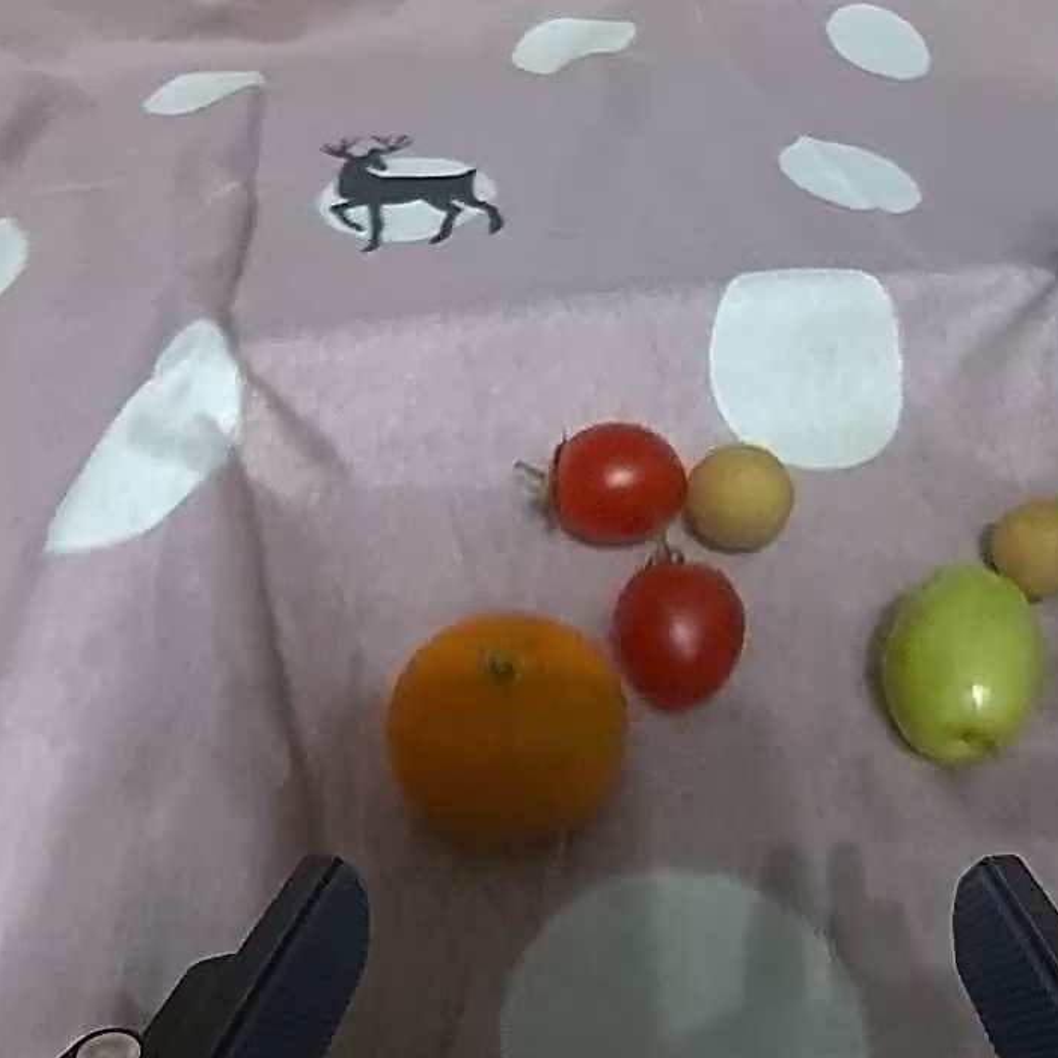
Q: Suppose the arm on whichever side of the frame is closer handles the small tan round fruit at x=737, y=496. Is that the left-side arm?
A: no
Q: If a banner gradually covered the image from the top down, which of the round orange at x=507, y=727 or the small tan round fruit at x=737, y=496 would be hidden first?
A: the small tan round fruit
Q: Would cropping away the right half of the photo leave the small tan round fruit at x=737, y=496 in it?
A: no
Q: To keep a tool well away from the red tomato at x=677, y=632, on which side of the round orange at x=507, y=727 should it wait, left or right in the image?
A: left
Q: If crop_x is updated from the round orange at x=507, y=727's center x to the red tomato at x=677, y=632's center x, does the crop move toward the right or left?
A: right
